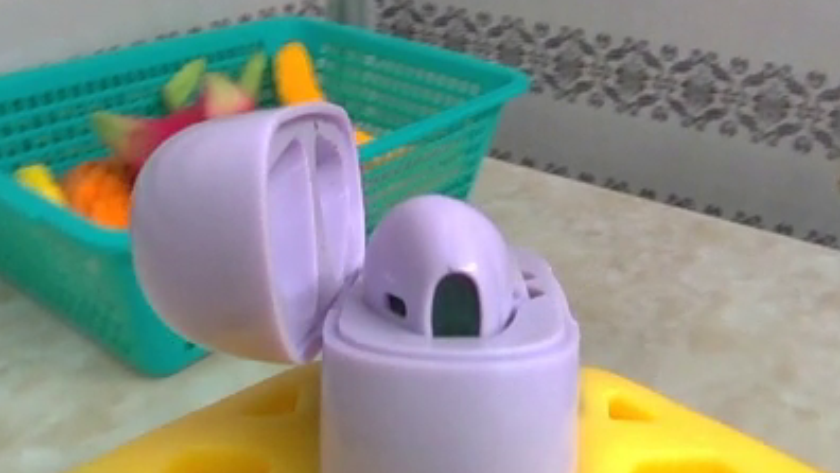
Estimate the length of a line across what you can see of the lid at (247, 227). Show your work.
Physical size ≈ 2.1 cm
Edges: (247, 115), (247, 357)
Apparent size = 357 - 115 = 242 px
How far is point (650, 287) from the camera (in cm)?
54.2
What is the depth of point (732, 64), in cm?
68.7
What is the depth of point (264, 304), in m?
0.07
